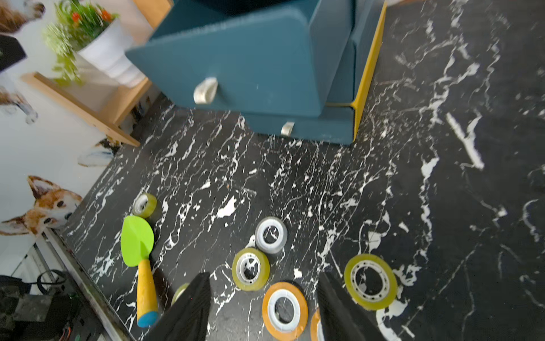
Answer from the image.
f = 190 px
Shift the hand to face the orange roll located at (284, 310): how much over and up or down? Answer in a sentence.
That's 0.023 m right and 0.152 m down.
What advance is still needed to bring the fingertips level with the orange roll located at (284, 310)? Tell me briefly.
About 0.074 m along the axis.
